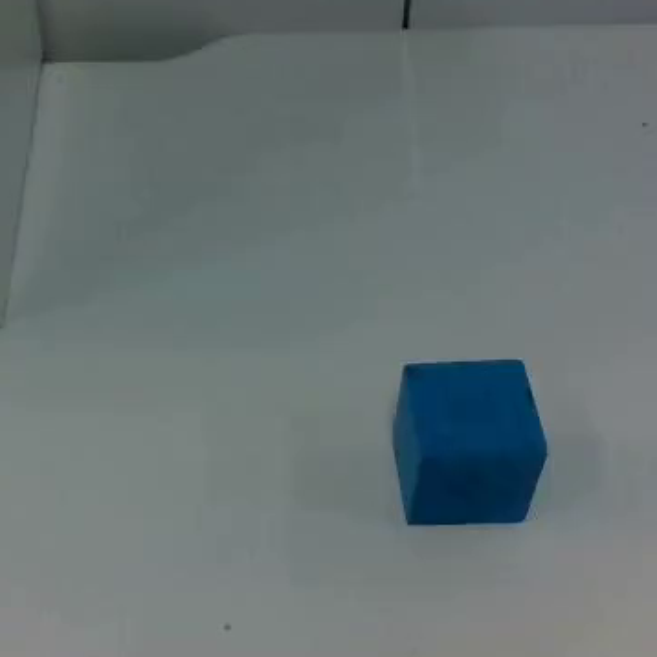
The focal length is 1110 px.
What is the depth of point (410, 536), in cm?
47.0
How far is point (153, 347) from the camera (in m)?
0.553
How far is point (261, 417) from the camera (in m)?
0.519
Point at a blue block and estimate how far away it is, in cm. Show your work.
Pixel: (468, 434)
Endpoints: (467, 362), (472, 521)
Size in pixels = √((472 - 467)² + (521 - 362)²) = 159 px
Physical size ≈ 6.6 cm
Distance from the camera = focal length × physical size / size in pixels = 1110 × 6.6 / 159 = 46.1 cm
